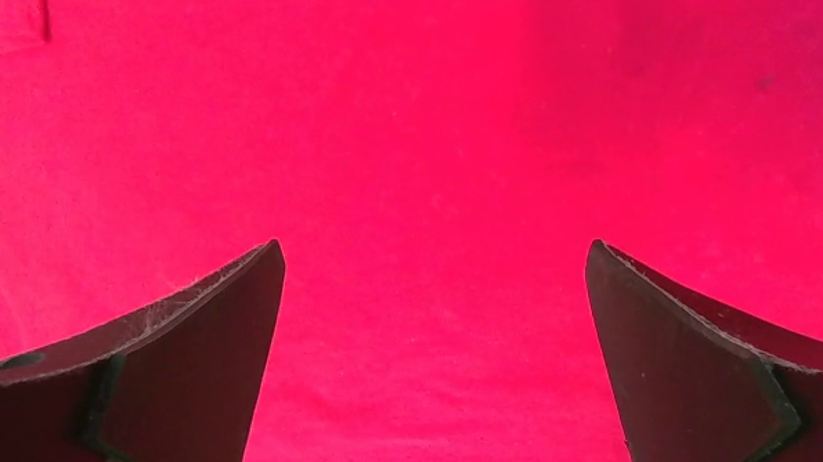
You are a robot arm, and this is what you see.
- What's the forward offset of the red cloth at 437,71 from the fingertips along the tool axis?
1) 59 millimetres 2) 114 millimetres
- 2)
